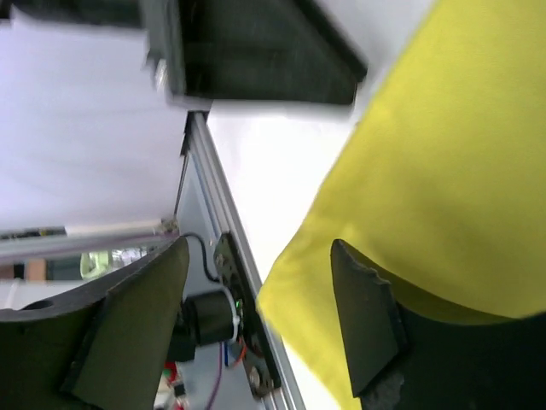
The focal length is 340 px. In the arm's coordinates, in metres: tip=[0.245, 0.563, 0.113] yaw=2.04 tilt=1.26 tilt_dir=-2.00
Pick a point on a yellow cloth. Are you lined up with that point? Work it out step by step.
Yellow cloth: pixel (461, 145)
Where the gripper would land if lowered vertically: (402, 236)
Error right in the picture ~ 0.046 m
Error up in the picture ~ 0.044 m
Picture right, in the arm's axes = (cos(yaw), sin(yaw)) = (cos(2.04), sin(2.04)) = (-0.452, 0.892)
Picture up, in the arm's axes = (-sin(yaw), cos(yaw)) = (-0.892, -0.452)
Move = error right * picture right + error up * picture up = 0.046 * (-0.452, 0.892) + 0.044 * (-0.892, -0.452) = (-0.060, 0.021) m
Target = tip + move = (0.245, 0.563) + (-0.060, 0.021) = (0.185, 0.584) m
Length of the move = sqrt((-0.060)**2 + 0.021**2) = 0.064 m
Lined up (within 0.02 m)? 0.064 >= 0.02, so no
